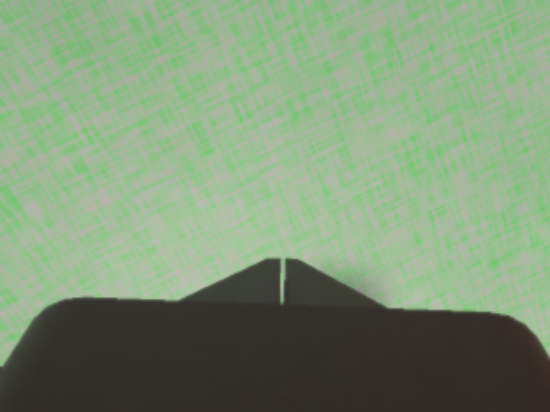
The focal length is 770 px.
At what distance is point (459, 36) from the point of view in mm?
442

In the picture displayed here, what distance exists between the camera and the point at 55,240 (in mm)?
440

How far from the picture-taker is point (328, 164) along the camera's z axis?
1.513 ft

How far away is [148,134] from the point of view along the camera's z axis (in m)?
0.424

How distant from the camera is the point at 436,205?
0.495 m

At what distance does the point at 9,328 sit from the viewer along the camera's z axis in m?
0.460
